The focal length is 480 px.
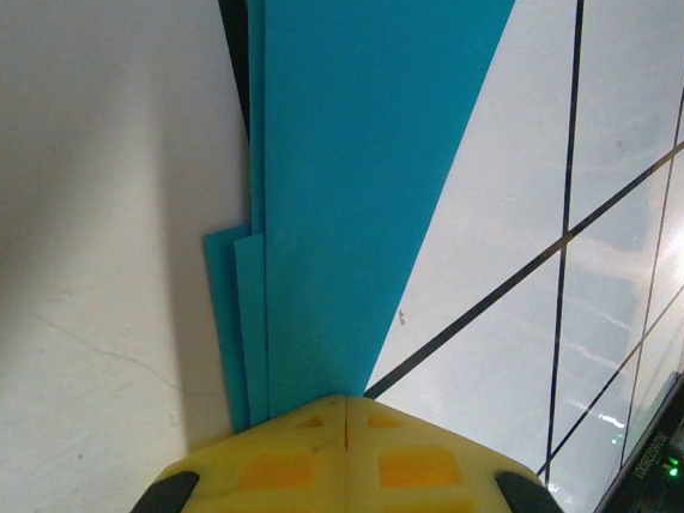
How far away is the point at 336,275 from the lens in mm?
82

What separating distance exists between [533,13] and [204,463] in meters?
0.113

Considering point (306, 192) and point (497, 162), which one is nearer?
point (306, 192)

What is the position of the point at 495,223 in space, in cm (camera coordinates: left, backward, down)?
(-3.8, -11.9, -0.8)

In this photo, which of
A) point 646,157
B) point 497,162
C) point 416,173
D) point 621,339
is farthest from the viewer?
point 621,339

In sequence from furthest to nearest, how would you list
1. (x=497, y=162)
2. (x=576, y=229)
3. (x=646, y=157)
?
(x=646, y=157)
(x=576, y=229)
(x=497, y=162)

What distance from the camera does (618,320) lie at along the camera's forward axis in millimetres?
214

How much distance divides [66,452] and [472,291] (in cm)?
9.2

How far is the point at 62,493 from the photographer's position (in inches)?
2.45

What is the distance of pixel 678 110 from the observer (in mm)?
195

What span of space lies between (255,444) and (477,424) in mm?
91

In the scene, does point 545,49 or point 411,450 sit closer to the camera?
point 411,450

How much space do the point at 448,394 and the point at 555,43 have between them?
93mm

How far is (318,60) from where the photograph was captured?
67 mm

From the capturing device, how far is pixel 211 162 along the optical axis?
64 millimetres

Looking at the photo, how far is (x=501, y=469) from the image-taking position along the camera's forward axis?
0.216ft

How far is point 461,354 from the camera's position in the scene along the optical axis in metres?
0.125

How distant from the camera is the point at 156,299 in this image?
0.064 meters

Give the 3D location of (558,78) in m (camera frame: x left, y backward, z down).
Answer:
(-0.056, -0.122, -0.046)

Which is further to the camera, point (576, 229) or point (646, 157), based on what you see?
point (646, 157)

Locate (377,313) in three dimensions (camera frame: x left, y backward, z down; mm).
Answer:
(-7, -93, 11)

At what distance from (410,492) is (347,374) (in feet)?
0.108
